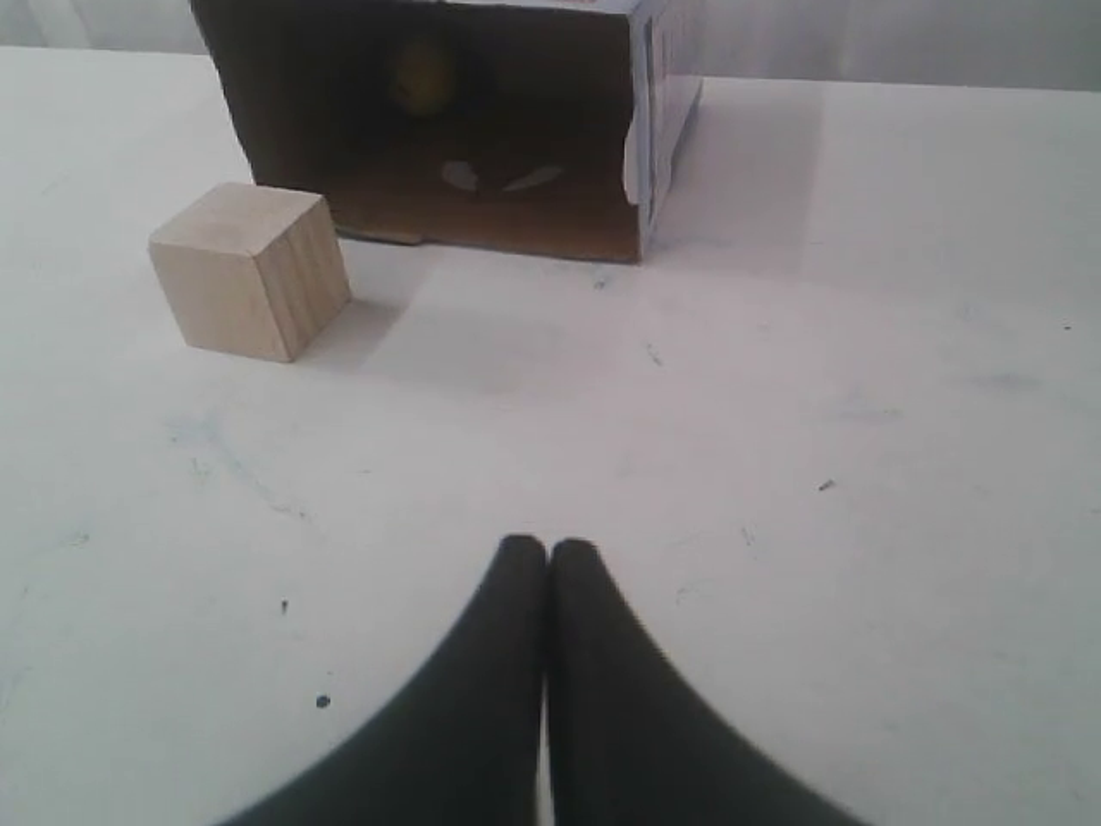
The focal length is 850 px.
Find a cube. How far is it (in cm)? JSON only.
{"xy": [257, 267], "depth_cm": 37.9}
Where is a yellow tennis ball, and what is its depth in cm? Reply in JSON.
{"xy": [420, 74], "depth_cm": 61.3}
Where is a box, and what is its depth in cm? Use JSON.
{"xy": [658, 107], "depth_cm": 45.6}
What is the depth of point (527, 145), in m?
0.594
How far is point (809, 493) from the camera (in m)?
0.329
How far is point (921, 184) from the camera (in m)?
0.517
